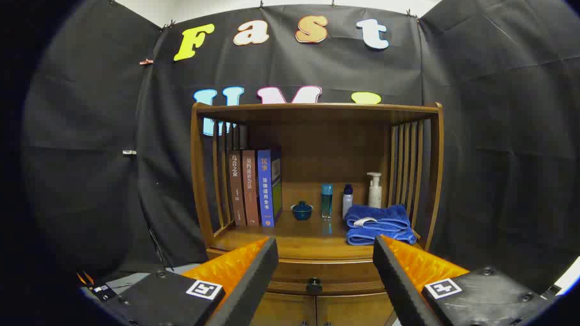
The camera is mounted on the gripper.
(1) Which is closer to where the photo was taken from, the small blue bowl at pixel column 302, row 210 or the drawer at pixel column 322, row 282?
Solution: the drawer
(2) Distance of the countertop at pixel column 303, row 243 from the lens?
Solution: about 51 centimeters
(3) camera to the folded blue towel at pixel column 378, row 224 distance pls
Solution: about 48 centimeters
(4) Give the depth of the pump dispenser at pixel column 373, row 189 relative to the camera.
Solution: about 66 centimeters
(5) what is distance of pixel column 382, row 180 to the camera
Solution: about 74 centimeters
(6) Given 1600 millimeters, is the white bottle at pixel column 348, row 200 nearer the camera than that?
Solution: yes
